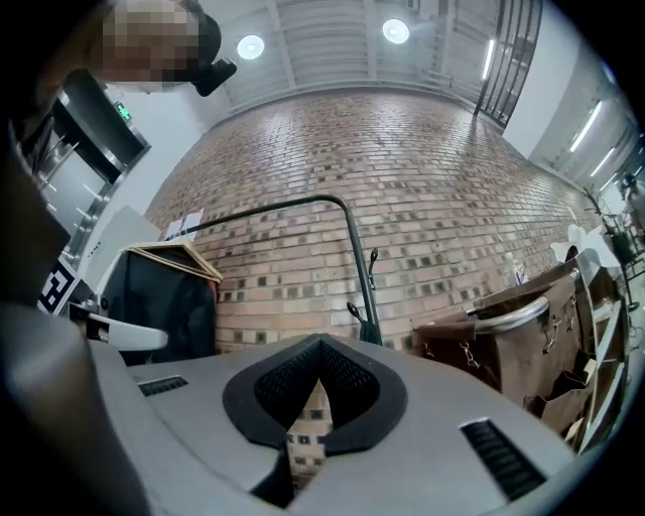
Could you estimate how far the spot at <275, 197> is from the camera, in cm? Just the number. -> 88.8
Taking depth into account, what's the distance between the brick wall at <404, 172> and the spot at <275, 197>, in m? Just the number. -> 0.851
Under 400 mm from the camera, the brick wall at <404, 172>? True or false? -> false
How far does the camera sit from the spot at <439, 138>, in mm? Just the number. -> 1072
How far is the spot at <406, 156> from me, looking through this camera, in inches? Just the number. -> 37.2
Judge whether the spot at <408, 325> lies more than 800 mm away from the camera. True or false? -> false
